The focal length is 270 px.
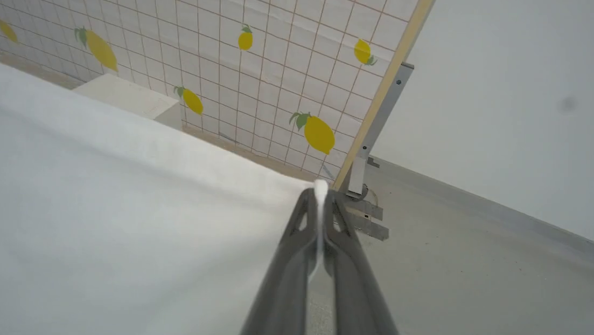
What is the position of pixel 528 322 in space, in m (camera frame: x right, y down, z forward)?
(0.606, 0.407, 0.633)

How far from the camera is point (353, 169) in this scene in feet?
2.56

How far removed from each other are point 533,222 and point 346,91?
0.79 m

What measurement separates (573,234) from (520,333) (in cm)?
43.0

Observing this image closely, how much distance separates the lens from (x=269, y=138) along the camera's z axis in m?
0.70

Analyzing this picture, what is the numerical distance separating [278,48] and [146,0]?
302mm

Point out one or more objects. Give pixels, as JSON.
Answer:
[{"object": "garment", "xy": [99, 238]}, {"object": "metal post", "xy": [383, 114]}]

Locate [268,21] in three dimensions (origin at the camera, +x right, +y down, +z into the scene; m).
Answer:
(-0.053, -0.281, 0.515)

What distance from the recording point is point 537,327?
2.063 ft

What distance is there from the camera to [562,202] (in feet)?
2.39

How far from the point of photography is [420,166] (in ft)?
2.66

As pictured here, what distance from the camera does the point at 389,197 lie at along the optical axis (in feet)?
2.79

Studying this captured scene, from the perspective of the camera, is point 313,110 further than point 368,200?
No

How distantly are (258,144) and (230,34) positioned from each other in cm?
27.2

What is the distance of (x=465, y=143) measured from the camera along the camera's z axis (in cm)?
71.6

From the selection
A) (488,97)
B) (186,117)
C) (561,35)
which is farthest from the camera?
(186,117)

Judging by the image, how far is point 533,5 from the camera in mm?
488
